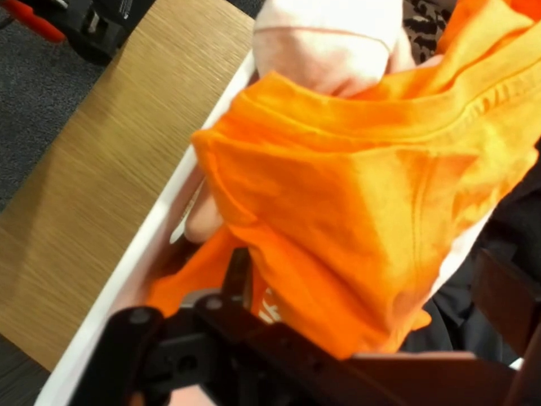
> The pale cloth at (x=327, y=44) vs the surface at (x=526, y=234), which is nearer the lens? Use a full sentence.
Of the two, the pale cloth at (x=327, y=44) and the surface at (x=526, y=234), the one nearest the camera is the pale cloth at (x=327, y=44).
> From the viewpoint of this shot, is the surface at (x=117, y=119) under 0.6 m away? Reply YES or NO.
YES
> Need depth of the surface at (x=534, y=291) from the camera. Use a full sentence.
The distance from the camera to the surface at (x=534, y=291) is 12.2 cm.
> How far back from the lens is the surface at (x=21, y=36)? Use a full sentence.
From where the picture was taken, the surface at (x=21, y=36) is about 102.4 cm away.
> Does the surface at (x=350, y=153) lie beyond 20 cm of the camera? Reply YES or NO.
NO
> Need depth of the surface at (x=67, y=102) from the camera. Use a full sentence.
The surface at (x=67, y=102) appears at a camera distance of 102.7 cm.
